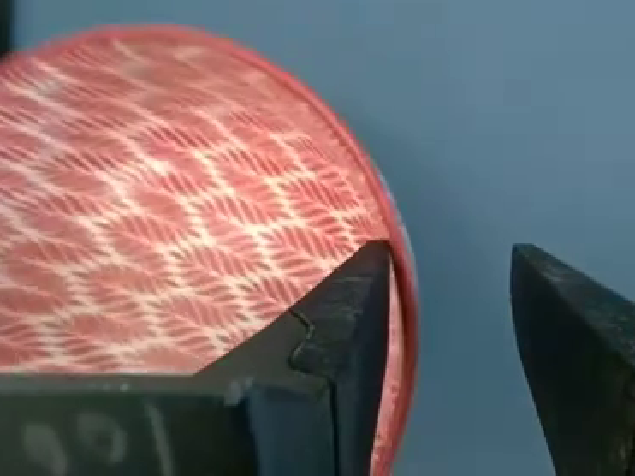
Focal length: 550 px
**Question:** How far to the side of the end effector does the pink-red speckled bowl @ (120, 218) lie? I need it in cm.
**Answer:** left by 8.9

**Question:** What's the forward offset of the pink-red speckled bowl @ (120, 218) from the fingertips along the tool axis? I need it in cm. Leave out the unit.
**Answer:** 4.2

